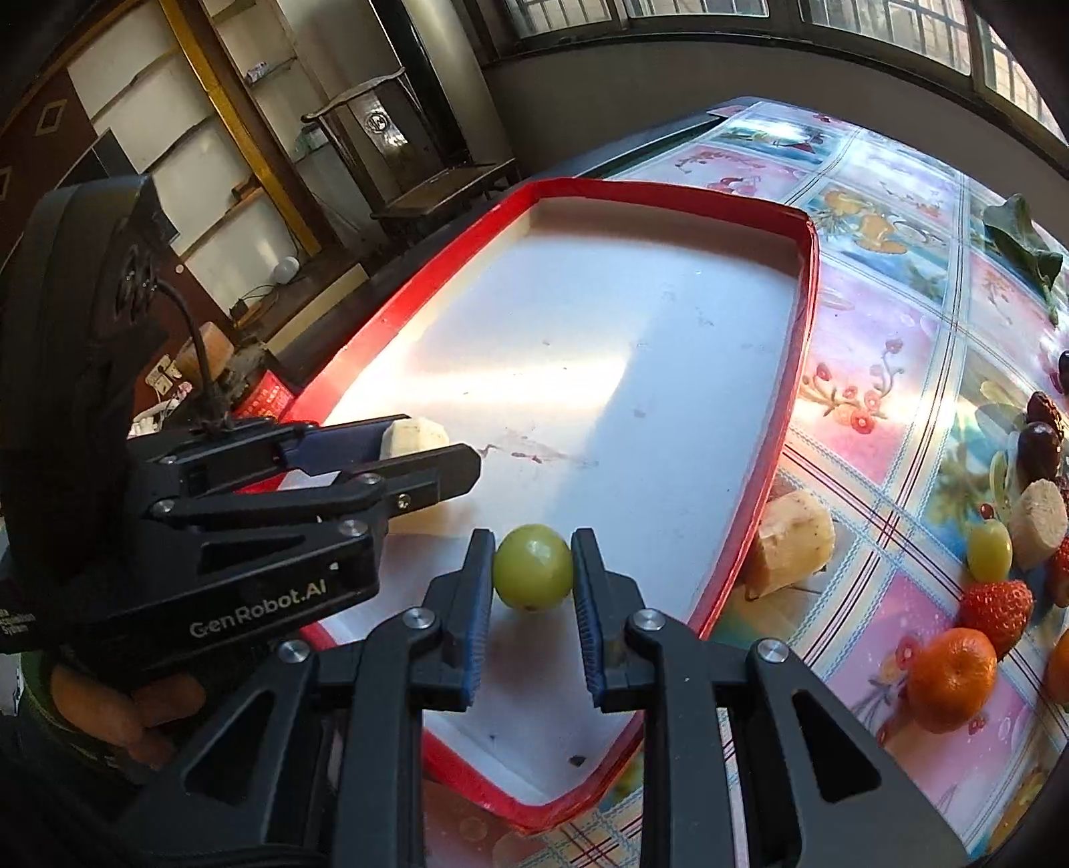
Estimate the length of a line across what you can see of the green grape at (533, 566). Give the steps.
Physical size ≈ 2.5 cm
Opposite edges: (533, 524), (533, 611)
Size in pixels = 611 − 524 = 87 px
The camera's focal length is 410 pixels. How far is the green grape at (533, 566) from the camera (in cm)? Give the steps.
Depth = focal length × physical size ÷ size in pixels = 410 × 2.5 ÷ 87 = 11.8 cm
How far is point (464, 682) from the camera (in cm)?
6.6
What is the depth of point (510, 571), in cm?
10.9
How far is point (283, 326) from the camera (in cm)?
133.1
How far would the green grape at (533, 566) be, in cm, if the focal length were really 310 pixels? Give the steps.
Depth = focal length × physical size ÷ size in pixels = 310 × 2.5 ÷ 87 = 8.9 cm
